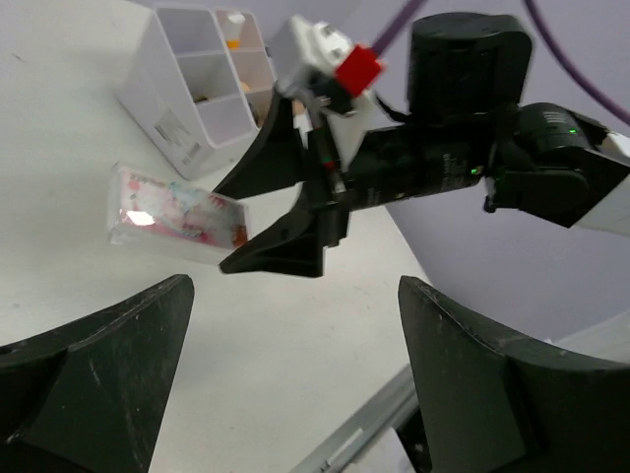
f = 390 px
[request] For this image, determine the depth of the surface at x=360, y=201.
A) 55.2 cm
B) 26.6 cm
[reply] B)
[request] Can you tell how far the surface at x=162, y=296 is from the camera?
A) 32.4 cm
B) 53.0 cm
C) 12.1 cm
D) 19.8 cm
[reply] C)
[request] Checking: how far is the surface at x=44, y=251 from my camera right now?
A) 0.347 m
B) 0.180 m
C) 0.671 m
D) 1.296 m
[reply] A)
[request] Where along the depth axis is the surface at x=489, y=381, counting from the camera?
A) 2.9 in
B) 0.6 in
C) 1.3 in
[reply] A)
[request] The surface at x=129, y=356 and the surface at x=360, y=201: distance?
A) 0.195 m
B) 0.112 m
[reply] A)
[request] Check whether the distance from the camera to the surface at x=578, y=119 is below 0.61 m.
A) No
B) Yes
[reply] B)
